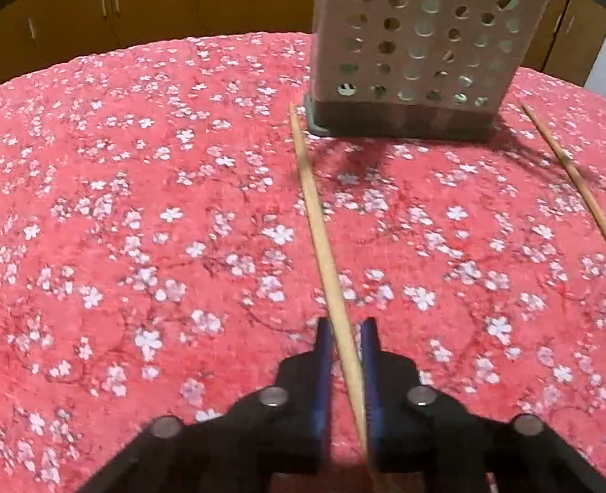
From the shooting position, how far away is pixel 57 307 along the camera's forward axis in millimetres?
130

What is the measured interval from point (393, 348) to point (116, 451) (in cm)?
11.3

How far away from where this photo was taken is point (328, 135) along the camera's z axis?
0.670 ft

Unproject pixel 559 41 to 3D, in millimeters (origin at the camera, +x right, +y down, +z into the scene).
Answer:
(1176, -990, 1104)

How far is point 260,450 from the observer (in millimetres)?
63

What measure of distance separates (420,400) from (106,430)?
0.362ft

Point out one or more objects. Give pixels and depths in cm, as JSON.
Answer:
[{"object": "perforated beige utensil holder", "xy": [421, 26], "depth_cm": 14.7}, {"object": "worktop", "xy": [63, 214], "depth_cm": 16.2}]

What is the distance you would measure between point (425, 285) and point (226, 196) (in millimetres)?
103

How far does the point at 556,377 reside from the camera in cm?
11.3

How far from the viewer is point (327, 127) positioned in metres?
0.20

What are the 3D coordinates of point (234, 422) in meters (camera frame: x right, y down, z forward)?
(-0.016, 0.039, 0.071)

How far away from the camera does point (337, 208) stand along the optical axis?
0.17m

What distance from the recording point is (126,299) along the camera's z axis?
13.5cm

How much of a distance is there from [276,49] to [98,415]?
0.994 feet

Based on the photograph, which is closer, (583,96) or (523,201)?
(523,201)

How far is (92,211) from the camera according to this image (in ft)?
0.54

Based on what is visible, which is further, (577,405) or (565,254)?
(565,254)

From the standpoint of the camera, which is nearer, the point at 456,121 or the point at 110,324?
the point at 110,324
